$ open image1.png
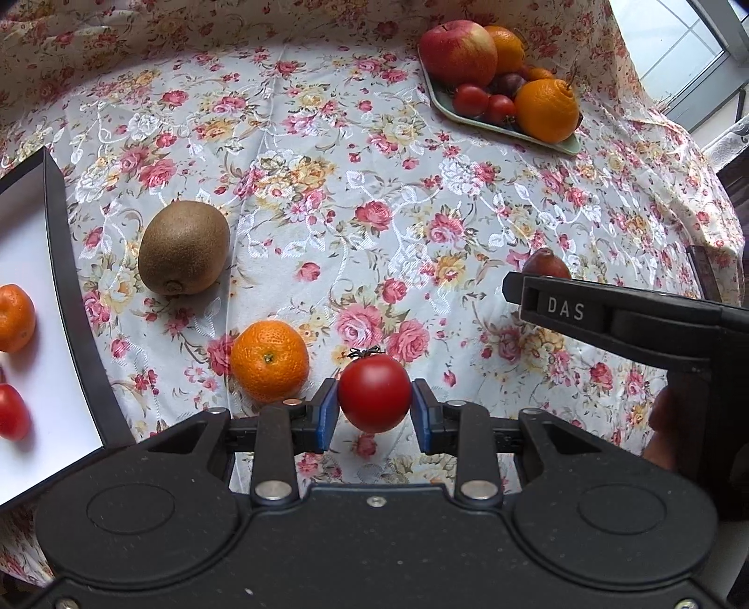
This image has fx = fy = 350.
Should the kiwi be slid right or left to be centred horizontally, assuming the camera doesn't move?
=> right
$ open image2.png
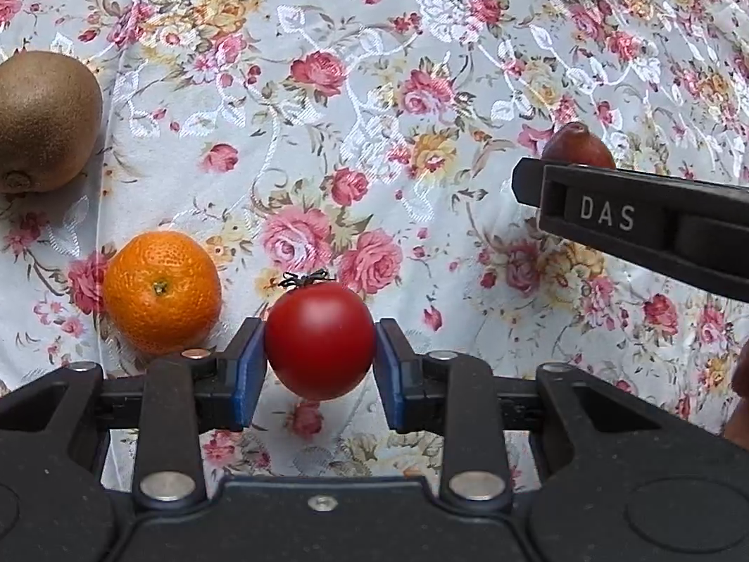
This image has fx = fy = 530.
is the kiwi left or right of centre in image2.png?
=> left
